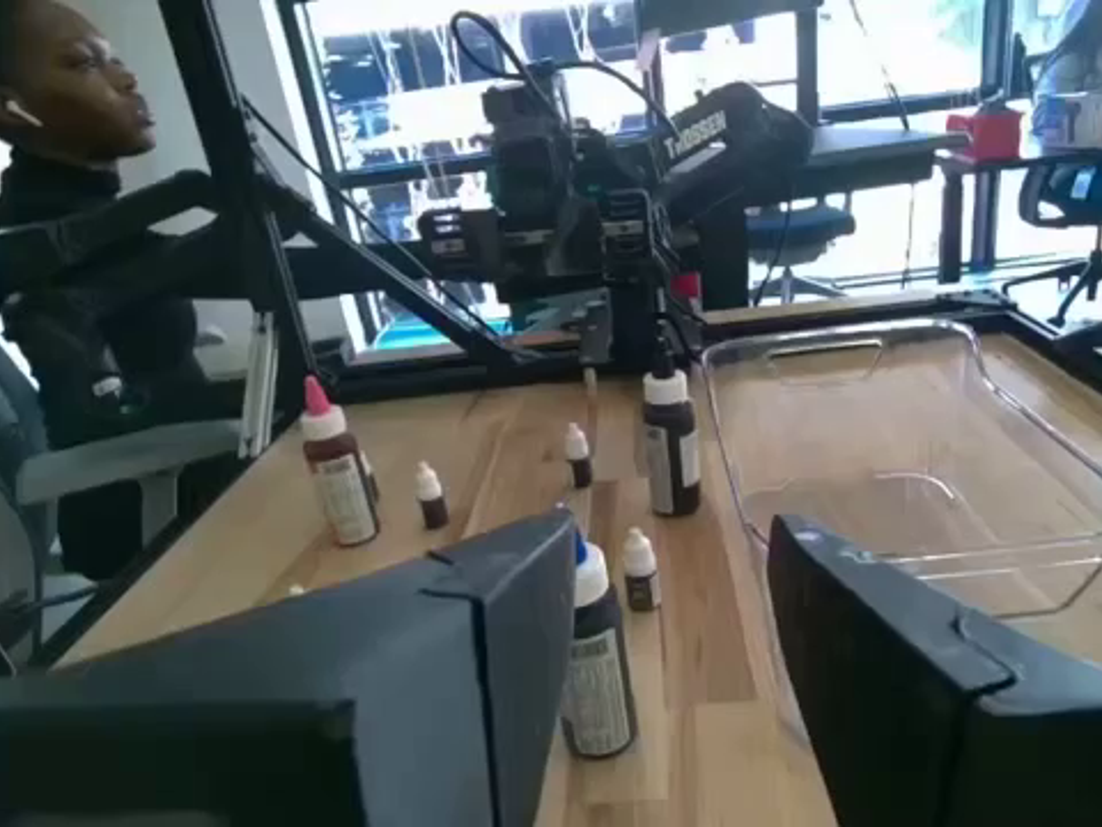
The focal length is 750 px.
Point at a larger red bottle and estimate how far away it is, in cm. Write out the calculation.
Pixel: (334, 455)
Edges: (307, 380), (364, 543)
Apparent size = √((364 − 307)² + (543 − 380)²) = 173 px
Real size ≈ 11.8 cm
Depth = focal length × real size / apparent size = 750 × 11.8 / 173 = 51.2 cm
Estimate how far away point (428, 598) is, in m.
0.065
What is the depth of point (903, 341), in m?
0.744
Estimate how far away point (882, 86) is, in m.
3.227
